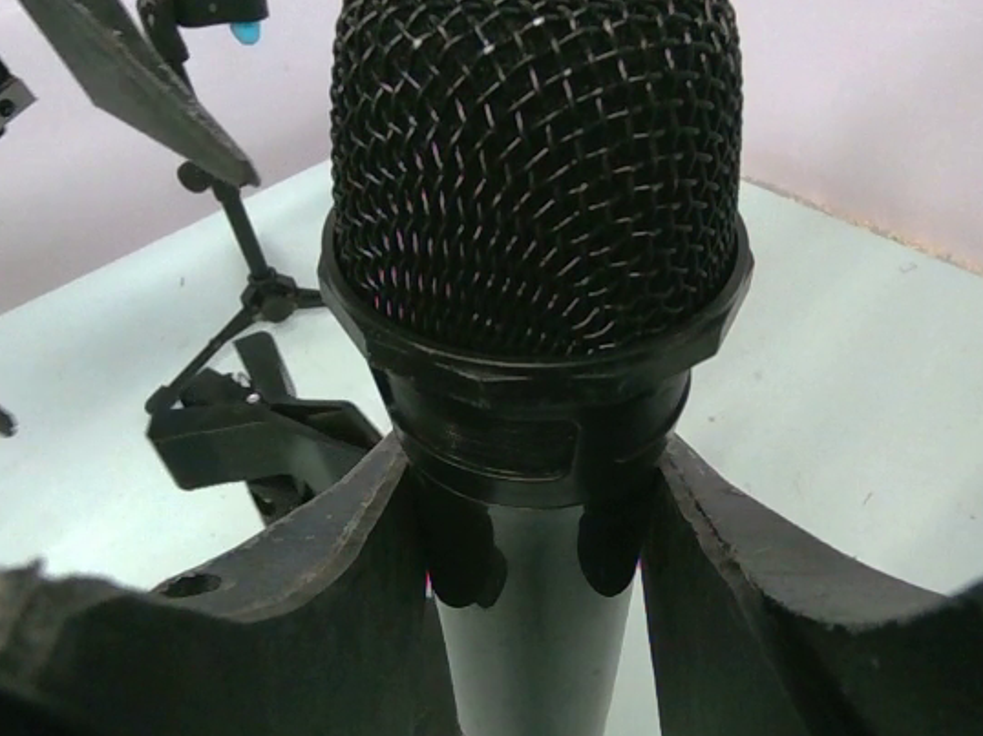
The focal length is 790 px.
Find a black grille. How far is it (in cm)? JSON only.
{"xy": [539, 55], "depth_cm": 7.1}
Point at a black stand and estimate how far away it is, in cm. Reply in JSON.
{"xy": [194, 6], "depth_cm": 47.4}
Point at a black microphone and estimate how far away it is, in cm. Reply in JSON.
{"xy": [539, 256], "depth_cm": 7.9}
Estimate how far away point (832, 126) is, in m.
0.647
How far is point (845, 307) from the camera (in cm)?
57.5
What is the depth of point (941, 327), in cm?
54.9
